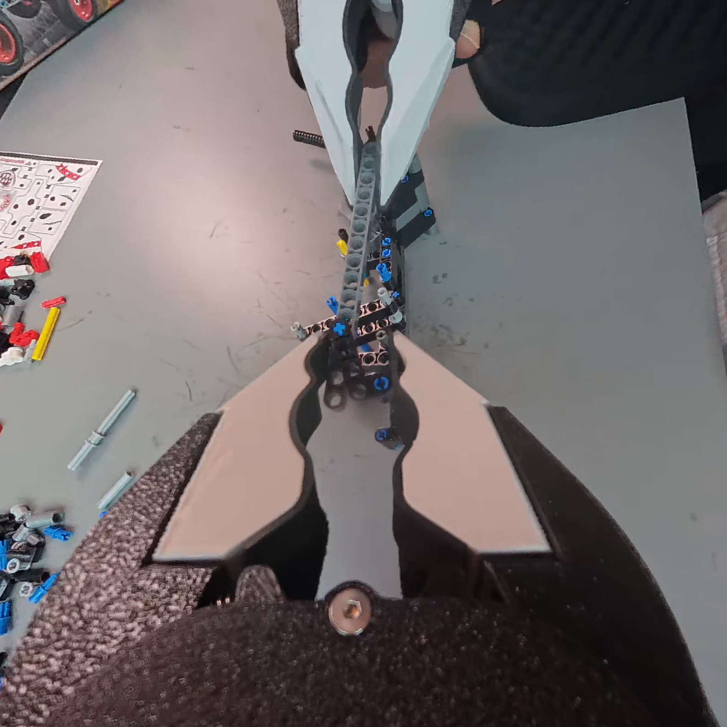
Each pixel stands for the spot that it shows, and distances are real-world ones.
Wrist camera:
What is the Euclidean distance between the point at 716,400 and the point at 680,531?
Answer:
About 0.071 meters, straight-line.
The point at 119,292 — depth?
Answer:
0.271 meters, roughly.
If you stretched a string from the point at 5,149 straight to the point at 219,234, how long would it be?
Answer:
About 0.251 meters, straight-line.
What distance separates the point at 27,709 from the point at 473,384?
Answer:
I'd say 0.102 meters.
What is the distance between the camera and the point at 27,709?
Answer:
I'd say 0.045 meters.
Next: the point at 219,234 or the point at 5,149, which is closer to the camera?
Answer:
The point at 219,234, it seems.
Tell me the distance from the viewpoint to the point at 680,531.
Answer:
0.169 meters from the camera.
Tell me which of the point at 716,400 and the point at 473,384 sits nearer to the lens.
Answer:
The point at 473,384 is closest.
